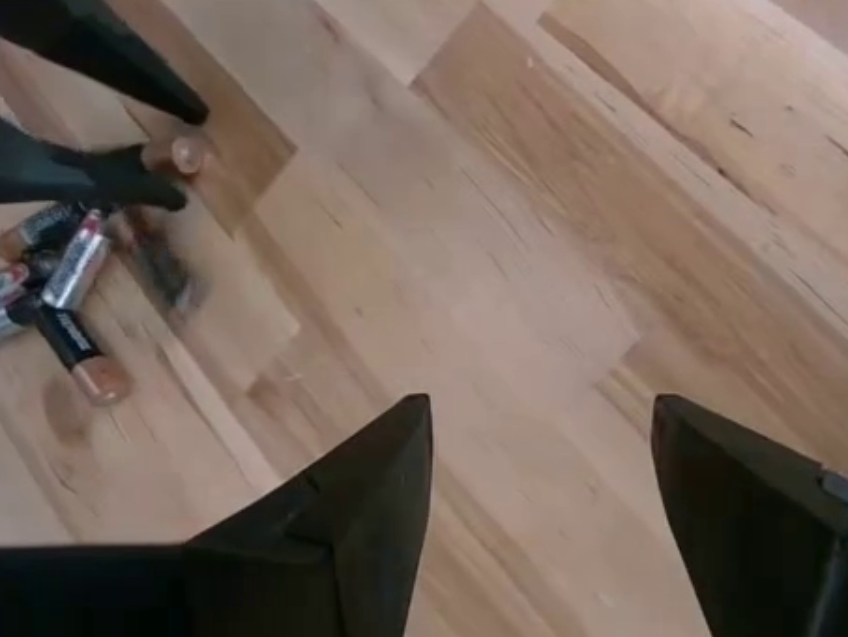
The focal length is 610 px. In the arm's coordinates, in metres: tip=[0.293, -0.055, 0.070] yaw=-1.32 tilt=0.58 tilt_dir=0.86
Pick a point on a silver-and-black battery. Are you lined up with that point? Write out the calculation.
Silver-and-black battery: pixel (85, 251)
Spot straight below the gripper: (622, 404)
Error right in the picture ≈ -0.216 m
Error up in the picture ≈ 0.059 m
Picture right, in the arm's axes = (cos(yaw), sin(yaw)) = (cos(-1.32), sin(-1.32)) = (0.248, -0.969)
Picture up, in the arm's axes = (-sin(yaw), cos(yaw)) = (0.969, 0.248)
Move = error right * picture right + error up * picture up = -0.216 * (0.248, -0.969) + 0.059 * (0.969, 0.248) = (0.004, 0.224) m
Goal = tip + move = (0.293, -0.055) + (0.004, 0.224) = (0.297, 0.169) m
Distance to move = sqrt(0.004^2 + 0.224^2) = 0.224 m
Lined up (within 0.02 m)? 0.224 >= 0.02, so no
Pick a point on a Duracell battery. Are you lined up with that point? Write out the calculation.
Duracell battery: pixel (98, 371)
Spot straight below the gripper: (622, 404)
Error right in the picture ≈ -0.207 m
Error up in the picture ≈ 0.010 m
Picture right, in the arm's axes = (cos(yaw), sin(yaw)) = (cos(-1.32), sin(-1.32)) = (0.248, -0.969)
Picture up, in the arm's axes = (-sin(yaw), cos(yaw)) = (0.969, 0.248)
Move = error right * picture right + error up * picture up = -0.207 * (0.248, -0.969) + 0.010 * (0.969, 0.248) = (-0.042, 0.203) m
Goal = tip + move = (0.293, -0.055) + (-0.042, 0.203) = (0.251, 0.148) m
Distance to move = sqrt((-0.042)^2 + 0.203^2) = 0.207 m
Lined up (within 0.02 m)? 0.207 >= 0.02, so no
